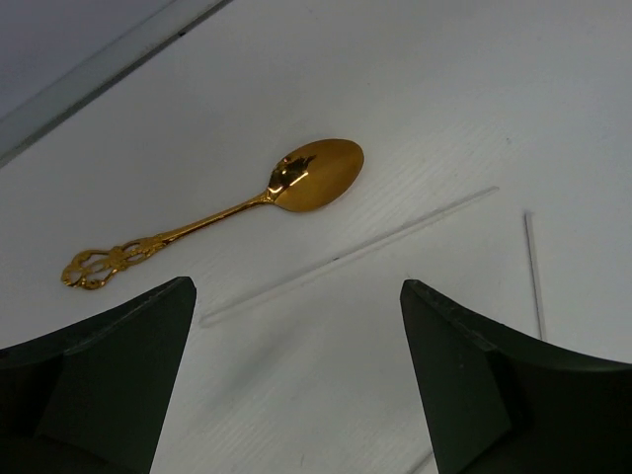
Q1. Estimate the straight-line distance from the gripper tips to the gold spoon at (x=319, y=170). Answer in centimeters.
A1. 12.1 cm

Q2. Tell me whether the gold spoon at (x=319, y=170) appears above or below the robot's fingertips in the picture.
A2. above

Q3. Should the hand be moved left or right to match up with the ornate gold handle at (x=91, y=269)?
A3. left

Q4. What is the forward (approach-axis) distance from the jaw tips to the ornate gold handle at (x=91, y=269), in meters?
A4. 0.060 m

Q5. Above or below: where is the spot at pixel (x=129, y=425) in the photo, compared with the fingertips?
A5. below

